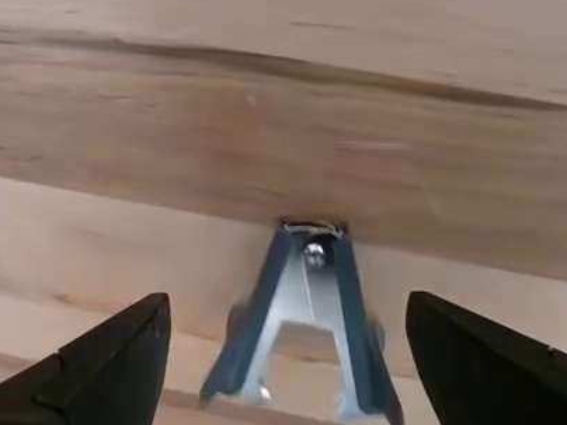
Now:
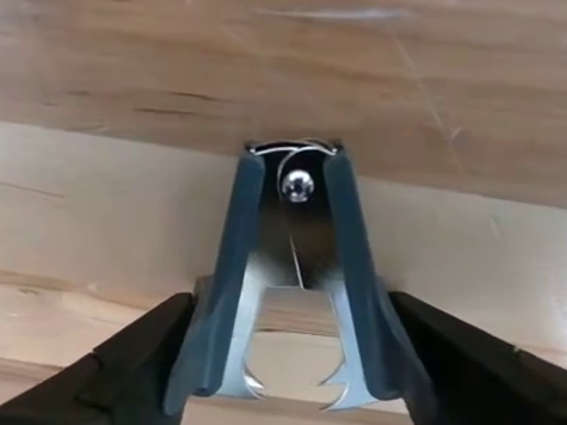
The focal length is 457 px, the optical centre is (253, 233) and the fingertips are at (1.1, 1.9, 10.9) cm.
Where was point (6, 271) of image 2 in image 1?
[104, 301]
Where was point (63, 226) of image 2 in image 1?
[149, 269]
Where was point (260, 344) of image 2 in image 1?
[300, 369]
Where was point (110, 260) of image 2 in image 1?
[178, 294]
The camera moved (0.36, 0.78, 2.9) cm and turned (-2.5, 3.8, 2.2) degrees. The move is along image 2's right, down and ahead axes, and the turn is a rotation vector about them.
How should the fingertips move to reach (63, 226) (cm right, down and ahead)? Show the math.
In image 1: (149, 269)
Lens distortion: small
With the camera's turn undone = (149, 269) rotated by (2.5, -3.8, -2.2) degrees = (118, 254)
Parallax in x = 118 - 63 = 55 px
Pixels from centre = 118 - 253 = -135 px
Depth = (focal length * move right - pixels from centre * move ahead) / parallax = (457 * 0.36 - (-135) * 2.9) / 55 = (164.52 - (-391.5)) / 55 = 556.02 / 55 = 10.1 cm
Right of the camera = (x - centre x) * depth / focal length = (63 - 253) * 10.1 / 457 = -4.2 cm
Down from the camera = (y - centre y) * depth / focal length = (226 - 233) * 10.1 / 457 = -0.2 cm
Offset = (right, down, depth) - fingertips = (-4.2, -0.2, 10.1) - (1.1, 1.9, 10.9) = (-5.3, -2.1, -0.8) cm
Between the fingers? no
